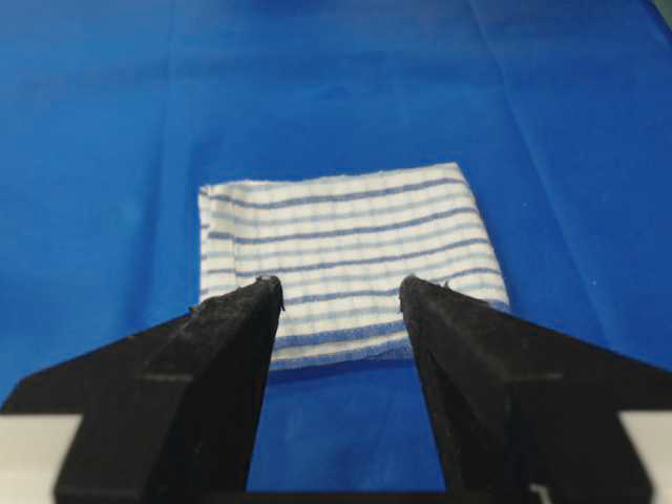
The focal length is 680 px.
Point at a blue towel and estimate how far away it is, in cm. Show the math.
Position in the image: (347, 248)
Edges: (199, 280), (494, 255)
Size in the image = sqrt((494 - 199)^2 + (280 - 255)^2) = 296 px
Physical size ≈ 18.6 cm
Depth = focal length * physical size / size in the image = 680 * 18.6 / 296 = 42.7 cm
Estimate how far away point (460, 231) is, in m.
0.445
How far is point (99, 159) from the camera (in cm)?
49.5
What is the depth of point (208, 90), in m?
0.552
